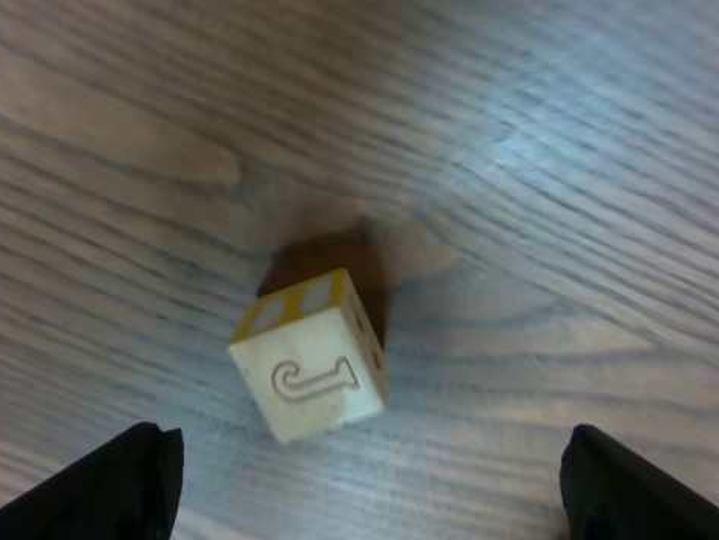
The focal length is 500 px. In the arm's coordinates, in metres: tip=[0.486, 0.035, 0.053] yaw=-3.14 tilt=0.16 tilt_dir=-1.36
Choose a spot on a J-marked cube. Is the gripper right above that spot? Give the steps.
J-marked cube: pixel (307, 352)
Going straight down, the gripper lands at: (354, 385)
Offset right in the image ~ -0.011 m
Offset up in the image ~ 0.009 m
Image right, in the arm's axes = (cos(yaw), sin(yaw)) = (cos(-3.14), sin(-3.14)) = (-1.000, -0.002)
Image up, in the arm's axes = (-sin(yaw), cos(yaw)) = (0.002, -1.000)
Move = offset right * image right + offset up * image up = -0.011 * (-1.000, -0.002) + 0.009 * (0.002, -1.000) = (0.011, -0.009) m
Goal = tip + move = (0.486, 0.035) + (0.011, -0.009) = (0.497, 0.026) m
Length of the move = sqrt(0.011**2 + (-0.009)**2) = 0.014 m
Lined up (within 0.02 m)? 0.014 < 0.02, so yes
